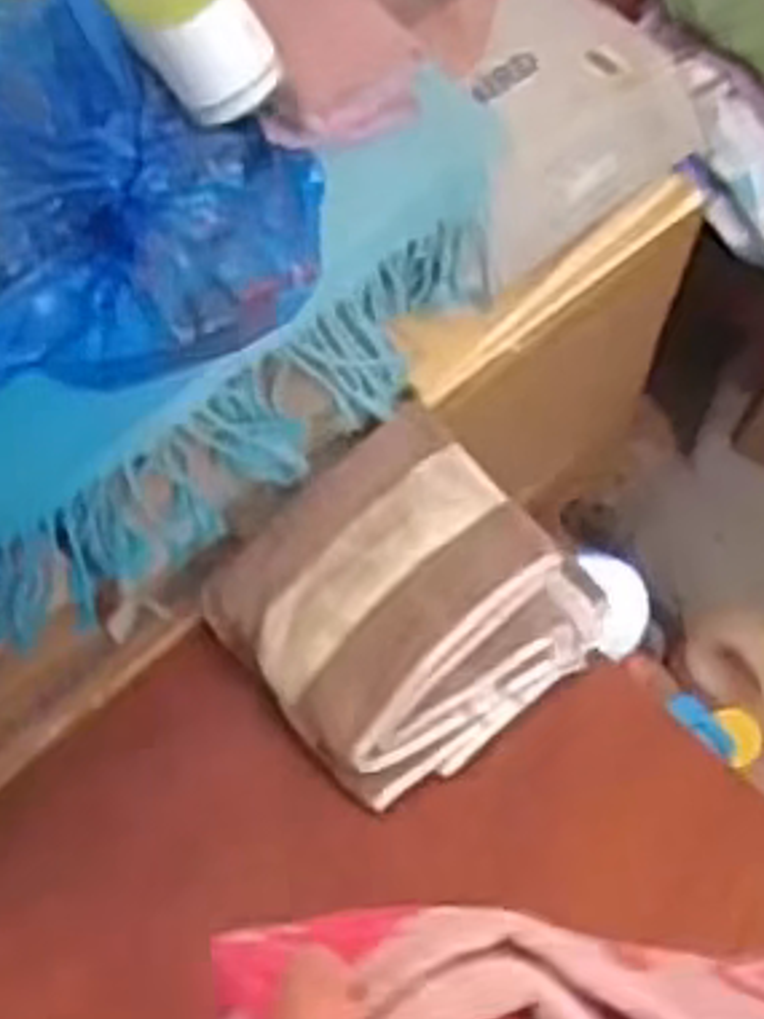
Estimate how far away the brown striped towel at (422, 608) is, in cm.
94.1
